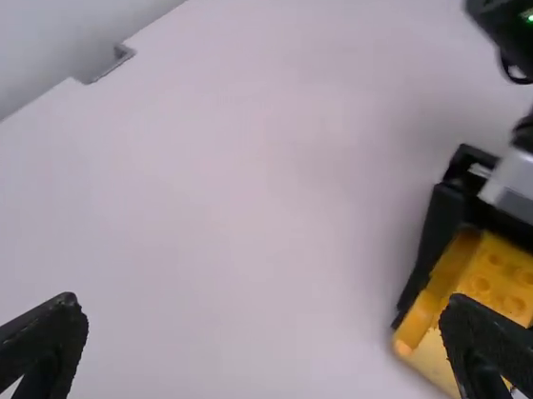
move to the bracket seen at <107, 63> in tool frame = 166 mm left, 9 mm up, 348 mm forward.
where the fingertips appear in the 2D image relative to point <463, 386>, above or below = Above.
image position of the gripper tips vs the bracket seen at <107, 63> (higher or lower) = Lower.
